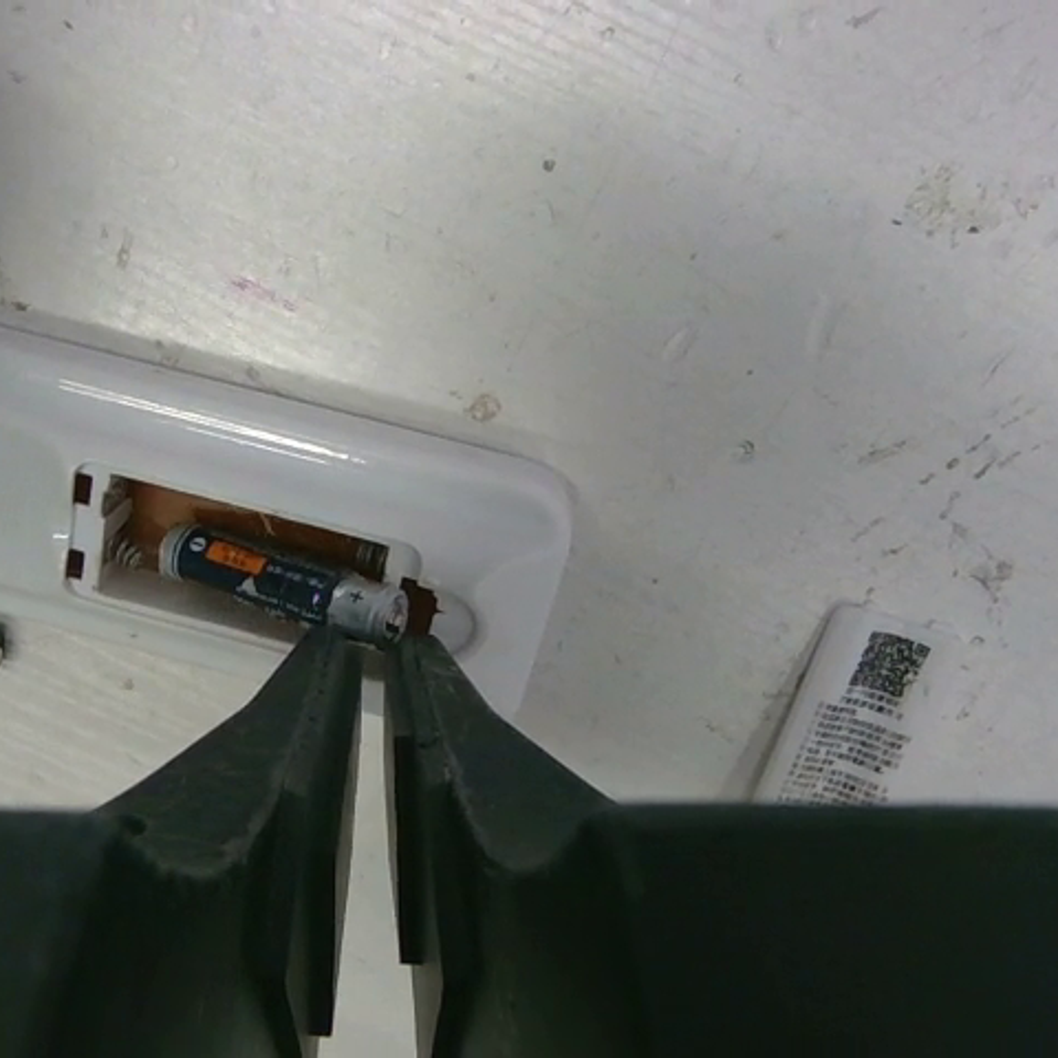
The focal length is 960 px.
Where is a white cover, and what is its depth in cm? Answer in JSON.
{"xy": [869, 704], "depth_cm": 16.8}
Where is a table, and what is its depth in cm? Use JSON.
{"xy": [827, 221], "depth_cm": 14.3}
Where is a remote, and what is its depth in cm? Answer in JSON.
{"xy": [124, 433], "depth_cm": 14.8}
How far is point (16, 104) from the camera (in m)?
0.151
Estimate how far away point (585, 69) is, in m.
0.140
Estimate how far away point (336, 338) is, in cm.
15.9
